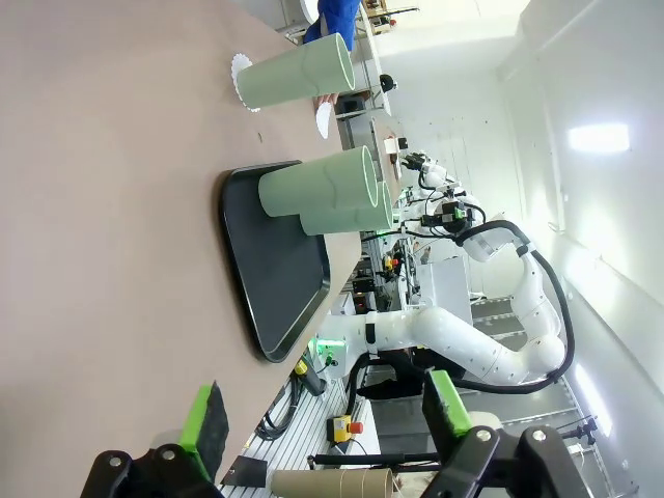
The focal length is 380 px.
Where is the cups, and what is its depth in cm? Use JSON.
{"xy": [316, 188], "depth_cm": 49.4}
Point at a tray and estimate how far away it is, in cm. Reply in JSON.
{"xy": [276, 281], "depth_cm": 55.0}
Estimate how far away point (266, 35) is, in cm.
62.8
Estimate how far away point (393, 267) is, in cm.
259.9
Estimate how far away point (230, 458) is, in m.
0.361
